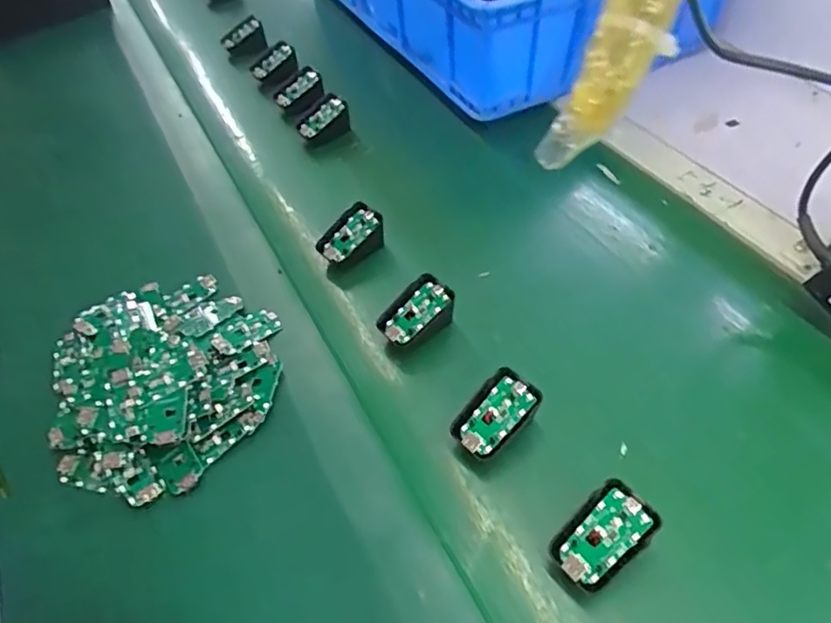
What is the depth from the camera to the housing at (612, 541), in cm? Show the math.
Opposite edges: (638, 496), (568, 578)
True size parallel to the image plane: about 7.1 cm
Size in pixels = sqrt((638 - 568)^2 + (578 - 496)^2) = 108 px
Focal length: about 590 px
Depth = focal length * true size / size in pixels = 590 * 7.1 / 108 = 38.8 cm
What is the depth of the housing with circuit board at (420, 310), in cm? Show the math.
Opposite edges: (389, 343), (447, 285)
True size parallel to the image plane: about 7.3 cm
Size in pixels = sqrt((447 - 389)^2 + (343 - 285)^2) = 82 px
Depth = focal length * true size / size in pixels = 590 * 7.3 / 82 = 52.5 cm
